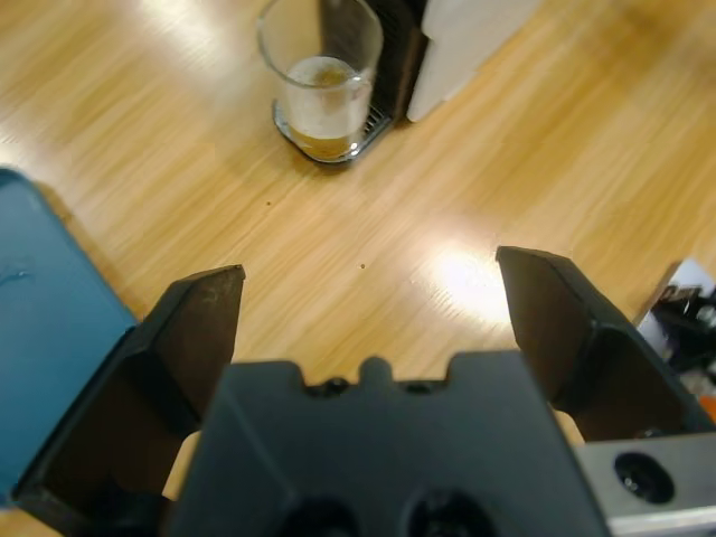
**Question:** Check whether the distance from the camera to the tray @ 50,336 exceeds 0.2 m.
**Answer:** yes

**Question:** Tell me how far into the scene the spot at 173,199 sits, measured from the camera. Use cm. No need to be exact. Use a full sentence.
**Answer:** The spot at 173,199 has a depth from the camera of 28 cm.

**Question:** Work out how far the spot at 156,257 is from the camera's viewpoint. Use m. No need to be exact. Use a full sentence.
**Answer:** From the lens, the spot at 156,257 is about 0.27 m away.

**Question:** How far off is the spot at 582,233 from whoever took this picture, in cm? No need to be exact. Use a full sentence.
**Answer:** In camera coordinates, the spot at 582,233 has a depth of 31 cm.

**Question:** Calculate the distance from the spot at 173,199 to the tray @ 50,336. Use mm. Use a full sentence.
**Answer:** The tray @ 50,336 lies at a distance from the spot at 173,199 of about 145 mm.

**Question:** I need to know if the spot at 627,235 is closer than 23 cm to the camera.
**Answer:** no

